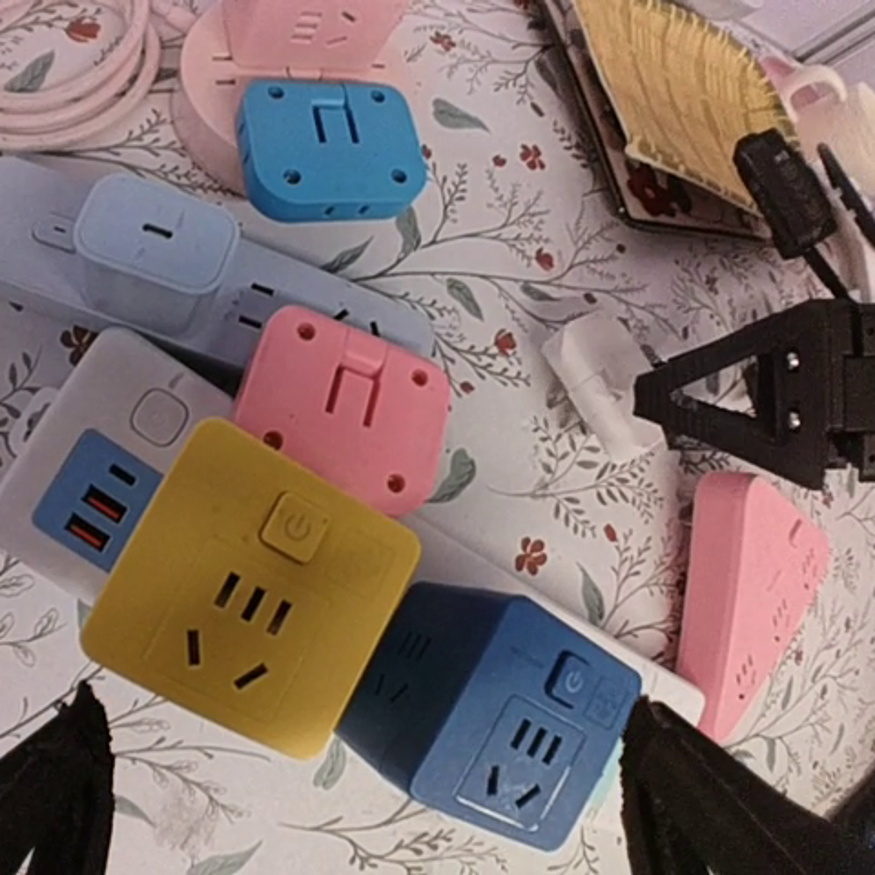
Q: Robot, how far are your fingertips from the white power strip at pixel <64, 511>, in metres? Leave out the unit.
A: 0.117
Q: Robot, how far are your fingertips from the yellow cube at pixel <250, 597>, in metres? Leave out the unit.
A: 0.044
